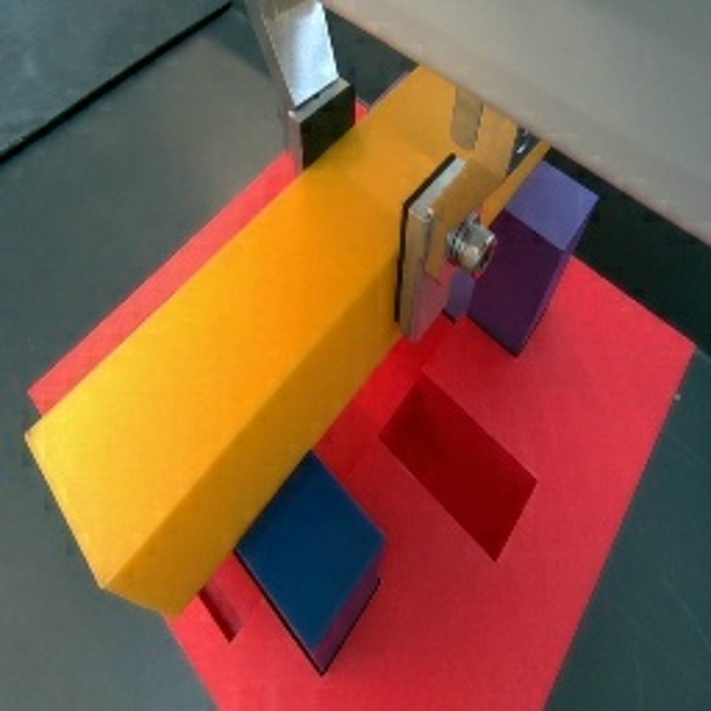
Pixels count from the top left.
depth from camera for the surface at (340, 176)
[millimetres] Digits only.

129

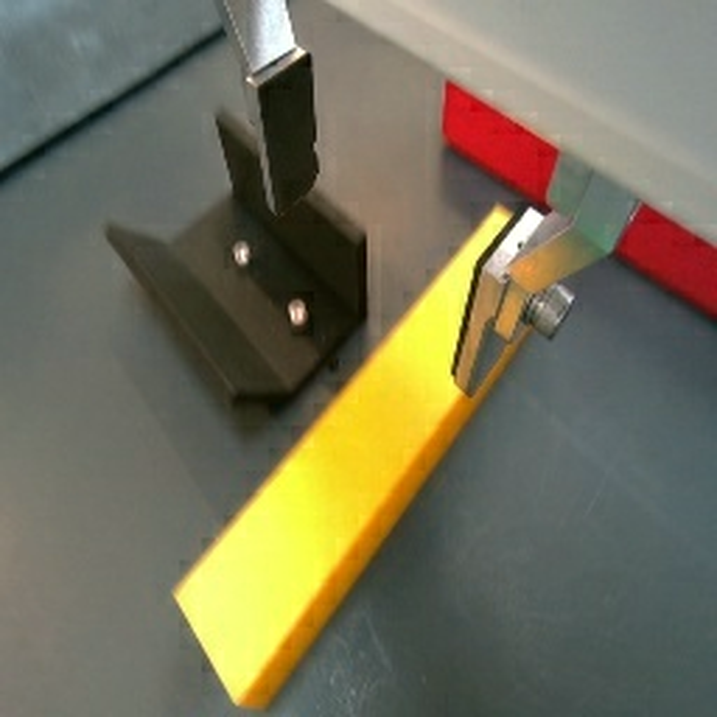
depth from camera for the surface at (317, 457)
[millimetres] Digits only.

174

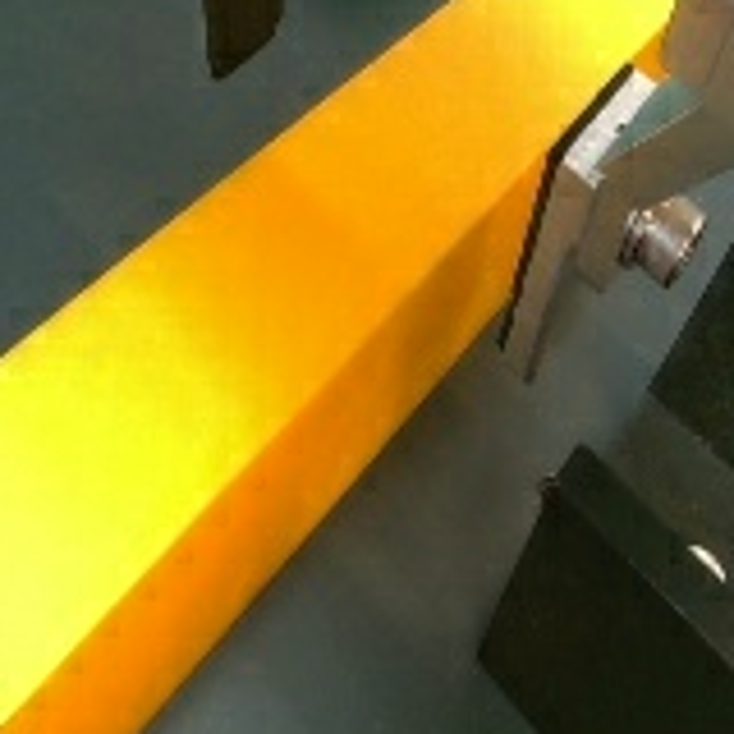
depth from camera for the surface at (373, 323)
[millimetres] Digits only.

118

